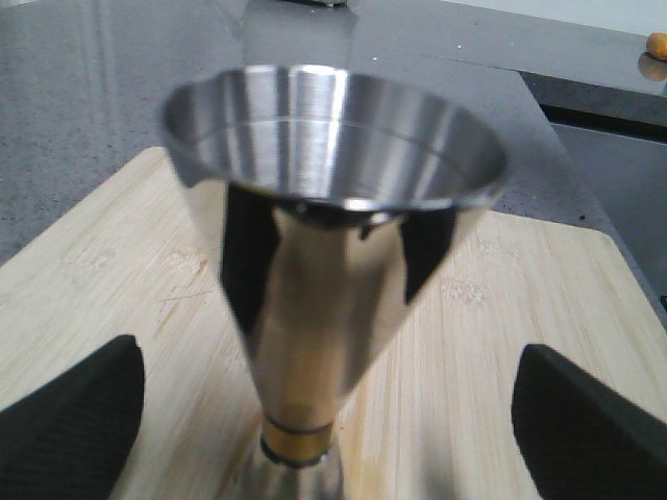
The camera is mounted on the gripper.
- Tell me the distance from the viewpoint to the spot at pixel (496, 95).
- 58.9 centimeters.
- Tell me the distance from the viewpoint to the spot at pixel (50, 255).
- 21.5 centimeters.
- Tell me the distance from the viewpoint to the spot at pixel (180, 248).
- 23.2 centimeters.
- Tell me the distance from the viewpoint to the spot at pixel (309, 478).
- 10.8 centimeters.
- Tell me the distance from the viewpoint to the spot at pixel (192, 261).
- 22.5 centimeters.
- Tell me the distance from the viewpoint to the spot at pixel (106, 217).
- 24.5 centimeters.
